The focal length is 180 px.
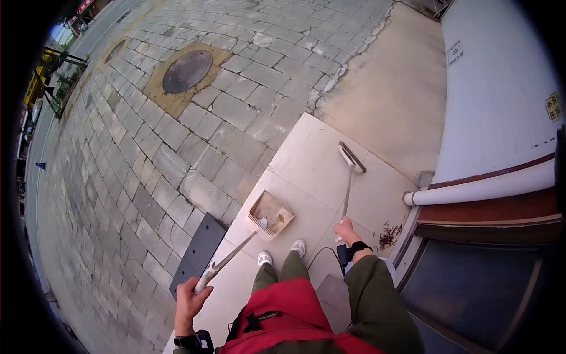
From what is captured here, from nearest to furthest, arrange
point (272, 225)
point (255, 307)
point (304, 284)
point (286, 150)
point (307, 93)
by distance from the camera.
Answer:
point (255, 307) < point (304, 284) < point (272, 225) < point (286, 150) < point (307, 93)

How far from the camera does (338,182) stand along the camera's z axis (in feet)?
4.090

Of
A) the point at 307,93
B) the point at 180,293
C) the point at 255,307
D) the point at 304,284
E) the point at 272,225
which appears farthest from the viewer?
the point at 307,93

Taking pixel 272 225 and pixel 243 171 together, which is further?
pixel 243 171

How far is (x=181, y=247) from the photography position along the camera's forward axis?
47.18 inches

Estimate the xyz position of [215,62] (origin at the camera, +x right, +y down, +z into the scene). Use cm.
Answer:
(-83.7, -116.9, 158.6)

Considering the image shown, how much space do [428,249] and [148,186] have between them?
246.4 centimetres

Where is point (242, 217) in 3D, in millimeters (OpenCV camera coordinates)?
(-333, 306, 1147)

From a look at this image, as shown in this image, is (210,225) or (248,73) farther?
(248,73)

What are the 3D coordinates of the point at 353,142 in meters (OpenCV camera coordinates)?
(0.472, -0.221, 1.342)

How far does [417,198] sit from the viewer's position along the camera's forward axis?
1.167 m

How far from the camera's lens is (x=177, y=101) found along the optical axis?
149.0cm

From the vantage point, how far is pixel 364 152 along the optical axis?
1331 mm

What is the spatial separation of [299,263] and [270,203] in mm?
430

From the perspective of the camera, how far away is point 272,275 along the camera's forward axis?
1.003 meters

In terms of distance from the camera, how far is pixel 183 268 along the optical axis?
1.110 metres

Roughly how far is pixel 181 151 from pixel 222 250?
36.16 inches

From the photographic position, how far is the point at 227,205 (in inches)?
51.98

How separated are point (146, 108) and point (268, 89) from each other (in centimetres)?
140.4

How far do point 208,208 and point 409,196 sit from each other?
5.206 ft

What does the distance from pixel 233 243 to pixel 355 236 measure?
0.878 meters

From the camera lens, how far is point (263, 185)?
4.107 ft

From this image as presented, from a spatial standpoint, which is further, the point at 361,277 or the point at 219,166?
the point at 219,166
